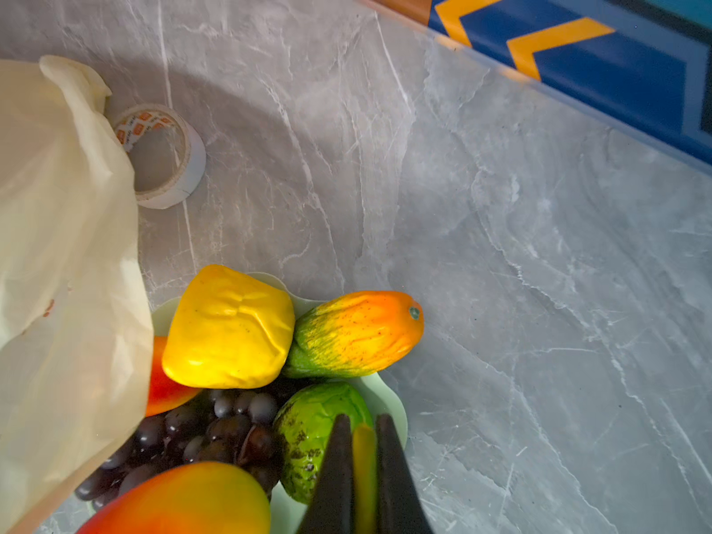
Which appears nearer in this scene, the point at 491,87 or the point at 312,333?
the point at 312,333

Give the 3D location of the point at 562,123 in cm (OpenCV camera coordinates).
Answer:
(20.6, -13.4, 28.5)

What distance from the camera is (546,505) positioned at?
9.85 inches

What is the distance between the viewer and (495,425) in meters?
0.260

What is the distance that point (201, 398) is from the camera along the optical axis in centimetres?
22.0

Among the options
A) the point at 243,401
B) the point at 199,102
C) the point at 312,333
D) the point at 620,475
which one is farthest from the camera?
the point at 199,102

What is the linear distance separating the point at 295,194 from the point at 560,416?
30.9cm

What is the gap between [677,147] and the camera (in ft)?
0.937

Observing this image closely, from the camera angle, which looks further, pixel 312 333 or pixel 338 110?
pixel 338 110

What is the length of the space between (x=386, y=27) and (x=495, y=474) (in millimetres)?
420

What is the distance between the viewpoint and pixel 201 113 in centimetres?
32.1

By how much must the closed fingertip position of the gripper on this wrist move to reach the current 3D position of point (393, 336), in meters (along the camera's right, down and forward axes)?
(0.016, -0.015, 0.058)

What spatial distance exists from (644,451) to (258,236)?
15.27 inches

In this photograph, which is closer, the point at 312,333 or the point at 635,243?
the point at 312,333

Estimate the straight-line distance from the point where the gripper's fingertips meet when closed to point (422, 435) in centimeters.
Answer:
20.1

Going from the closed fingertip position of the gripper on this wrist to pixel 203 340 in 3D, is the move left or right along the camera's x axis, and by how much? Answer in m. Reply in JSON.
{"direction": "left", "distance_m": 0.086}

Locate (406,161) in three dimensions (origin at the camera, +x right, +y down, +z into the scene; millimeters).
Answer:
(51, -99, 295)

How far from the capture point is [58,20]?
1.154 feet

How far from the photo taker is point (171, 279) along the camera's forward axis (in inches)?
11.97

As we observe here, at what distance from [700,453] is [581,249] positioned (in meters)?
0.184

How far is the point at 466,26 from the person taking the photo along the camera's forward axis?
0.305 m

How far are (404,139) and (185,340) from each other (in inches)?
9.74

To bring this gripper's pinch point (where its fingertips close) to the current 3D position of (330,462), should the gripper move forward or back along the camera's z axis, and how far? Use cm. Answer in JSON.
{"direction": "back", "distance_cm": 2.2}

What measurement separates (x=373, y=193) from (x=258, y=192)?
0.380 feet

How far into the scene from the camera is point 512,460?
10.08 inches

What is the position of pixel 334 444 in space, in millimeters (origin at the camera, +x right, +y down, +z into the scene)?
(-5, 44, 81)

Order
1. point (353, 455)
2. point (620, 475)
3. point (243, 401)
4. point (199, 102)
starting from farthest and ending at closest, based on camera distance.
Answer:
point (199, 102) > point (620, 475) > point (243, 401) > point (353, 455)
